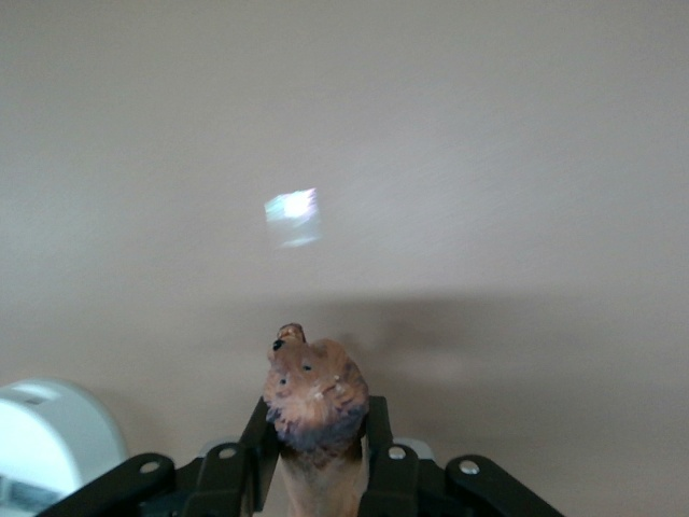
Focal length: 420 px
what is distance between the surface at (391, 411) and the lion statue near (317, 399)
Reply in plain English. Approximately 12.1 cm.
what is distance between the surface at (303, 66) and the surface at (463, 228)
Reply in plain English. Approximately 13.0 cm.
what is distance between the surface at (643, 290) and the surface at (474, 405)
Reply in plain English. Approximately 10.8 cm.
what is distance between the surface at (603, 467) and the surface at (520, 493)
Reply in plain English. Approximately 16.7 cm.
